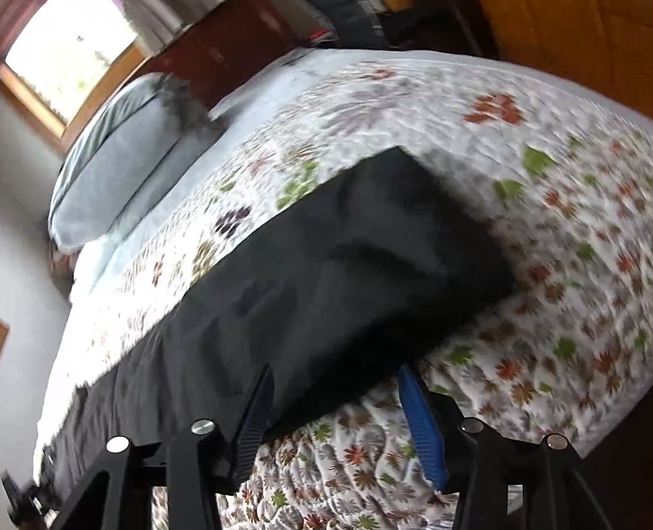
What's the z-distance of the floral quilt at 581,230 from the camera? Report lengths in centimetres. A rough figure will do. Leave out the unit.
14

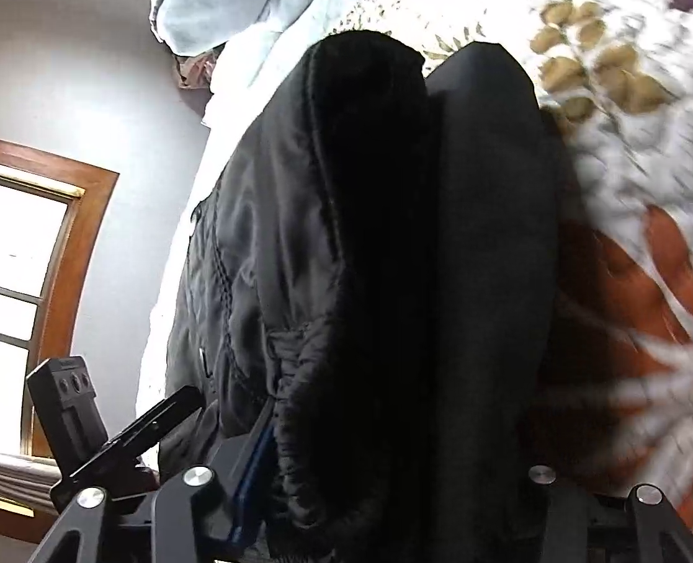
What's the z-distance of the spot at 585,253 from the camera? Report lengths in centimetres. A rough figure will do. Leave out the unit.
11

